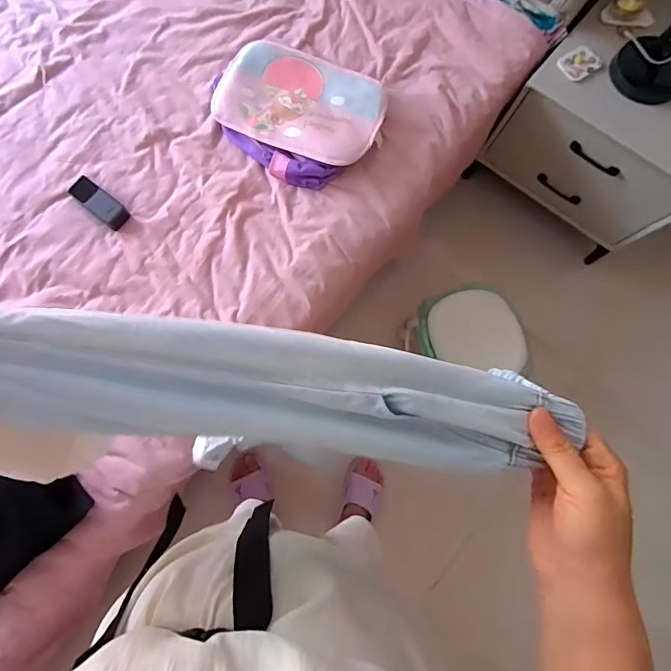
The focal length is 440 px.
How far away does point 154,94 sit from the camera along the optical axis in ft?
3.150

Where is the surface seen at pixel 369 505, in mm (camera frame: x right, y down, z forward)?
(80, 438, 1253)

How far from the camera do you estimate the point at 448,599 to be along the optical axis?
1.325m

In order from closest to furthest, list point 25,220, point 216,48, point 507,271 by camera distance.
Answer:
point 25,220 < point 216,48 < point 507,271

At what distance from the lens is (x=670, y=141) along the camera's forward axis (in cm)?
113.6

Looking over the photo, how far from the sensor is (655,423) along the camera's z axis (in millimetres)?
1721

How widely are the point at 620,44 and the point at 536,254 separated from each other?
64.4 cm

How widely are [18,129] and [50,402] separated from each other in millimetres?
945

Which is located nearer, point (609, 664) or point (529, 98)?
point (609, 664)

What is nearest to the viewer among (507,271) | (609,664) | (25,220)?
(609,664)

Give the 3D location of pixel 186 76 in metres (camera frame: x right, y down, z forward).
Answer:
(-0.353, -0.616, 0.957)

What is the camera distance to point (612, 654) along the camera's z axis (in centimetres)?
30.7

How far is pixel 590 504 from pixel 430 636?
3.989ft

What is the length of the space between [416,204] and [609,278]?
100.2 cm

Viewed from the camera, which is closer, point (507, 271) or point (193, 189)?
point (193, 189)

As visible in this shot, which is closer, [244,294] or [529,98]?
[244,294]

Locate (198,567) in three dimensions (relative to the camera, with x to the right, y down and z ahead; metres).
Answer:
(-0.126, 0.204, 0.415)

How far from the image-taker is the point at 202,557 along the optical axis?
431 millimetres

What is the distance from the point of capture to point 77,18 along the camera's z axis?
3.121ft

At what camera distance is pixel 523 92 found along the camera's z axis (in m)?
1.049

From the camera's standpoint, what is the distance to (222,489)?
1232 mm

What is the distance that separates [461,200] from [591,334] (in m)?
0.710

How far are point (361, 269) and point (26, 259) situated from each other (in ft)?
2.382
